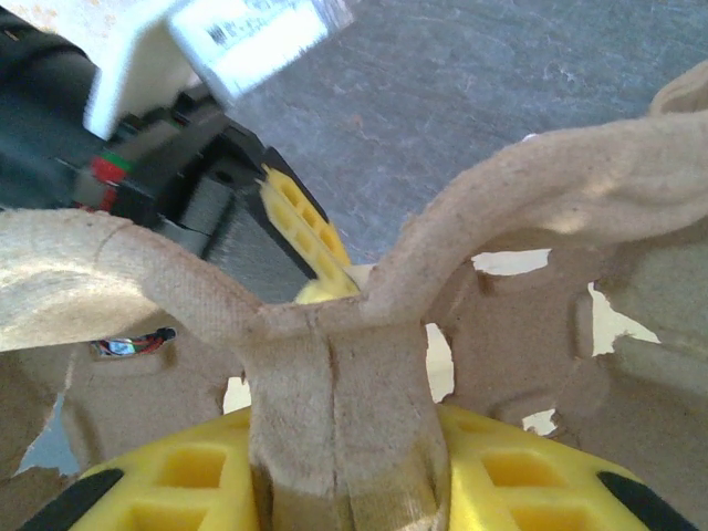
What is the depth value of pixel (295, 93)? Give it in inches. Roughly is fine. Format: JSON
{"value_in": 23}
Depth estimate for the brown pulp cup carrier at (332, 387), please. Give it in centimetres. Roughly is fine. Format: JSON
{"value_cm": 6}
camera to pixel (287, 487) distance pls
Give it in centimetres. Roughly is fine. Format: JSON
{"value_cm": 6}
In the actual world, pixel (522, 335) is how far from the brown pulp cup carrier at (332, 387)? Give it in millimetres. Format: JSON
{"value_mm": 53}
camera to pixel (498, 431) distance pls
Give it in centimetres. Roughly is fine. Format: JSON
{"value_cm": 8}
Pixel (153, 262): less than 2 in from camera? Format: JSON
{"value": false}
